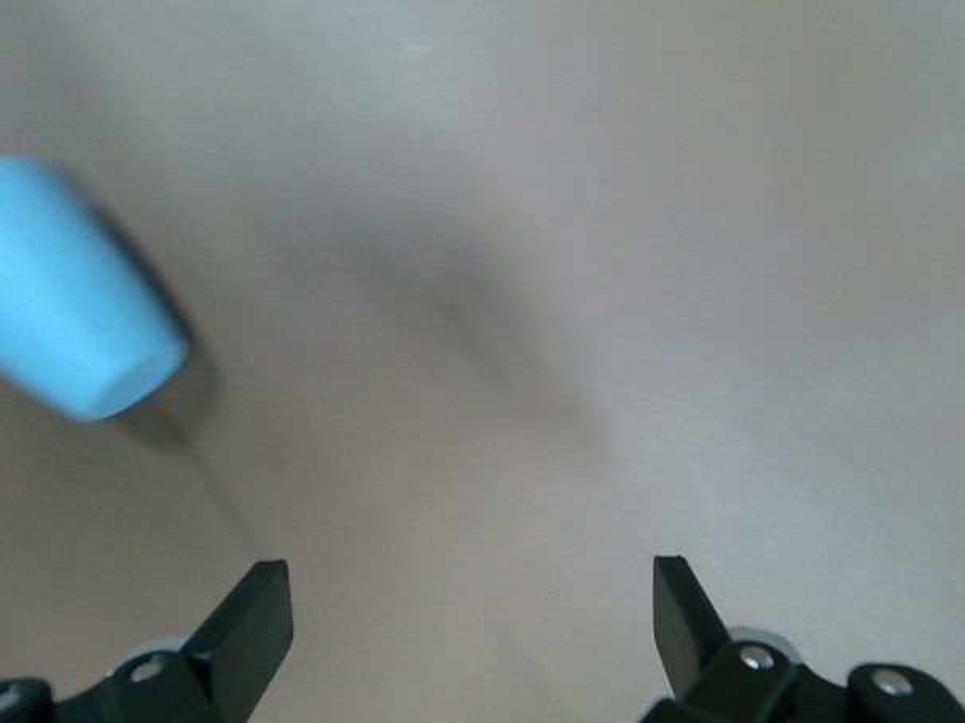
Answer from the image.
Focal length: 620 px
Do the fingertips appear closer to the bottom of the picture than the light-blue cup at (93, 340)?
Yes.
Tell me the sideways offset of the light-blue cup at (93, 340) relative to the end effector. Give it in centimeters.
The left/right displacement of the light-blue cup at (93, 340) relative to the tool tip is 16.8 centimeters left.
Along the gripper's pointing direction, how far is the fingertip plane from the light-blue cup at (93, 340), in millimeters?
In the gripper's forward direction, the gap from the tips to the light-blue cup at (93, 340) measures 105 millimeters.
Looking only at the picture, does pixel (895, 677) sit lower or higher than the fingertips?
Pixel (895, 677) is lower in the picture.
